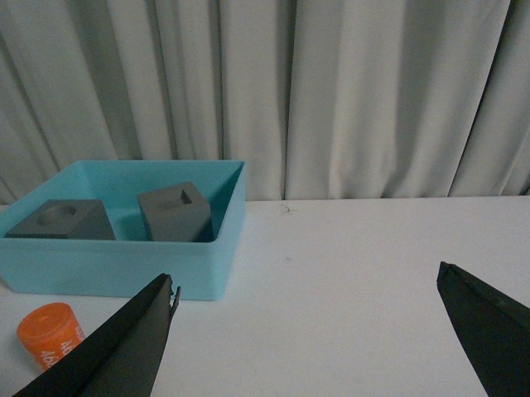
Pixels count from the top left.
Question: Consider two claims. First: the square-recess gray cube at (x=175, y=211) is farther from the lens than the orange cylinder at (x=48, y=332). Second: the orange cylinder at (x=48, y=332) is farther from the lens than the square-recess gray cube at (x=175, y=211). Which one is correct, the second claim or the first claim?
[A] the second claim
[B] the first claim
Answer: [B] the first claim

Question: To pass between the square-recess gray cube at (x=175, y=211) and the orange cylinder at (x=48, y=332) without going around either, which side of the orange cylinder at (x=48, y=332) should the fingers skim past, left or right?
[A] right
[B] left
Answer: [A] right

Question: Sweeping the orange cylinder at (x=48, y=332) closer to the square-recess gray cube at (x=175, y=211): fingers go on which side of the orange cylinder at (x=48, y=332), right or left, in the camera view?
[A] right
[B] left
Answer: [B] left

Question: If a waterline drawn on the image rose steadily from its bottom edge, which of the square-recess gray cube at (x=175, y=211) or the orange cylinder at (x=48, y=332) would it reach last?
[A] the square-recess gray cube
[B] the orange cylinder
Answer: [A] the square-recess gray cube

